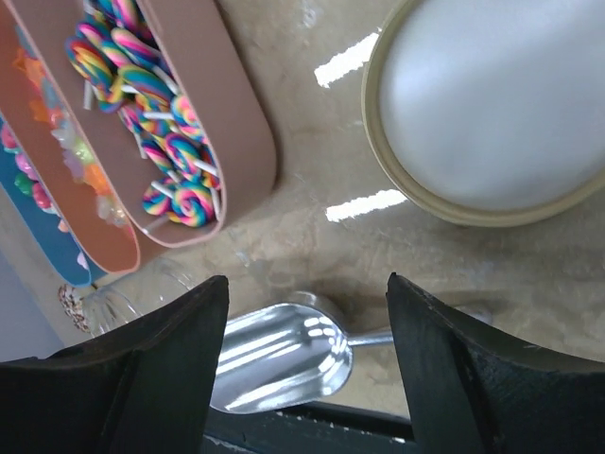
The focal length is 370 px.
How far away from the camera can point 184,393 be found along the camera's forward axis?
9.7cm

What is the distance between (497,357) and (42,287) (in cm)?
74.2

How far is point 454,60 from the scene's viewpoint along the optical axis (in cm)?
12.1

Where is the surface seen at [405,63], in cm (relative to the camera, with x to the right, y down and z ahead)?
(3.3, -5.9, 13.0)

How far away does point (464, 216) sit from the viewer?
137mm

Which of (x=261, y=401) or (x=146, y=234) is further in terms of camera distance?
(x=146, y=234)

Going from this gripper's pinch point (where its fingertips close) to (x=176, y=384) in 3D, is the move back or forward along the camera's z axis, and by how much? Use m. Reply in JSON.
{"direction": "back", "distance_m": 0.059}

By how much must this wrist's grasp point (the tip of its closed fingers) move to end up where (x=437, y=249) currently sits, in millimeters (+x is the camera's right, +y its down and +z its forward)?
(56, -11, 10)

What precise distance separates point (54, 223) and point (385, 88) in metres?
0.354

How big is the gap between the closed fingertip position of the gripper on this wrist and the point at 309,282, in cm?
6.8

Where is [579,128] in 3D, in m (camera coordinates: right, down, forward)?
(0.082, -0.032, 0.111)

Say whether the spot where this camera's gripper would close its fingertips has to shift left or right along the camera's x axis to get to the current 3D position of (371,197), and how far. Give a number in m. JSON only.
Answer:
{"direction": "right", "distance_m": 0.029}

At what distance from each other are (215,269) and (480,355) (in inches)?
8.77

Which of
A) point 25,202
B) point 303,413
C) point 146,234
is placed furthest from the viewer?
point 25,202

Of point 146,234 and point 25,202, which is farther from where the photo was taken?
point 25,202

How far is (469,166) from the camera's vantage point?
0.134 m

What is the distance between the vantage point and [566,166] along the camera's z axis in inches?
4.62

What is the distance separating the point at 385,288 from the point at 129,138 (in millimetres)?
167

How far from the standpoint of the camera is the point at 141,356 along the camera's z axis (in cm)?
7.2

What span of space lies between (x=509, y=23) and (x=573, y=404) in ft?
0.351

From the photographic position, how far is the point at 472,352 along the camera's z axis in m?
0.074

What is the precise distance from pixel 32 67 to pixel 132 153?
0.119 meters

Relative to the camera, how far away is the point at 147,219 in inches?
8.39

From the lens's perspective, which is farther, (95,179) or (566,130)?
(95,179)

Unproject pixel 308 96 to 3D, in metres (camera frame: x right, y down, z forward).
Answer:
(-0.001, -0.059, 0.163)

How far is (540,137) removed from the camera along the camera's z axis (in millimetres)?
118

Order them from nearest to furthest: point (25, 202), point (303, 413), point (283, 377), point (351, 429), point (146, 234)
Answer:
point (283, 377) → point (146, 234) → point (351, 429) → point (303, 413) → point (25, 202)
